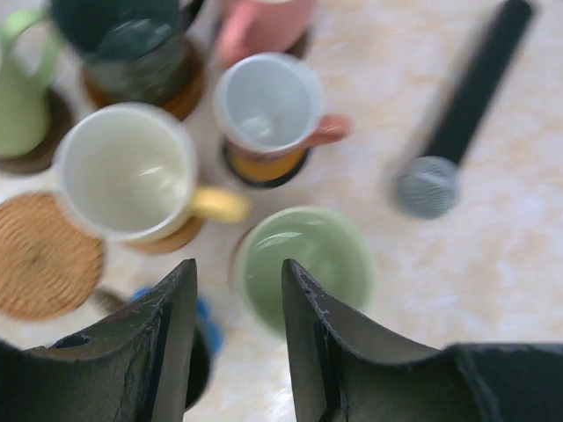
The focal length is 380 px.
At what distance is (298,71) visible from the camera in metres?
0.262

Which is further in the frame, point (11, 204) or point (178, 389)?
point (11, 204)

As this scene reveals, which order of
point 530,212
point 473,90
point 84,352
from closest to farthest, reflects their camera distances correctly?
point 84,352, point 473,90, point 530,212

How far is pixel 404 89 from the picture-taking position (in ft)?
1.230

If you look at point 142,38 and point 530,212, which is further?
point 530,212

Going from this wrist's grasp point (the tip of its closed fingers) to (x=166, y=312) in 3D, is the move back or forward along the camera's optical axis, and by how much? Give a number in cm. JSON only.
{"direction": "back", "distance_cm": 5.9}

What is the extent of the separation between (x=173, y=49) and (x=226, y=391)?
0.886ft

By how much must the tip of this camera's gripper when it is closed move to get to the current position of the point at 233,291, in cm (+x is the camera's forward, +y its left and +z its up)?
(17.5, 2.5, -4.7)

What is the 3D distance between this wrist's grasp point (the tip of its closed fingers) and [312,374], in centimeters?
7.1

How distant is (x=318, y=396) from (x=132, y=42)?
0.338 metres

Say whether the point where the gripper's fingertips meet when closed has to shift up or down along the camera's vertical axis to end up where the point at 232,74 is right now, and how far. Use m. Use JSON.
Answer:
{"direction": "up", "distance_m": 0.113}

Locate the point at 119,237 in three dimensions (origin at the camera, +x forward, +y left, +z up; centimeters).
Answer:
(21.0, 9.3, -1.5)

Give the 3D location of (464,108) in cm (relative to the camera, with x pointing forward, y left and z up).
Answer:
(34.8, -16.1, 9.0)

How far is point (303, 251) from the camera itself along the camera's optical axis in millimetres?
307

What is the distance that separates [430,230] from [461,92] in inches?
5.01

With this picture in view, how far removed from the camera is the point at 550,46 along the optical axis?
1.338 feet

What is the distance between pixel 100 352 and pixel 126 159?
0.236m

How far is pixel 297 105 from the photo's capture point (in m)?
0.270

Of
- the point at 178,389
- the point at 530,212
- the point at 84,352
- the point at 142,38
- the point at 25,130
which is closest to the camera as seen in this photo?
the point at 84,352

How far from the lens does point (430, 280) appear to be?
353 millimetres

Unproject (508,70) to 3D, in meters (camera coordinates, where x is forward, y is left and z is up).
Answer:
(0.365, -0.207, 0.129)

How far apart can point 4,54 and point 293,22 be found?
194 mm

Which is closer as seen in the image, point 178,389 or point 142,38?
point 178,389

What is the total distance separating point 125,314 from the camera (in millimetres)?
88

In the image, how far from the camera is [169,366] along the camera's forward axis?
8.6 centimetres

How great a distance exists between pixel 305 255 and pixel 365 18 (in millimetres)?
244

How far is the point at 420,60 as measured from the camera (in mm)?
382
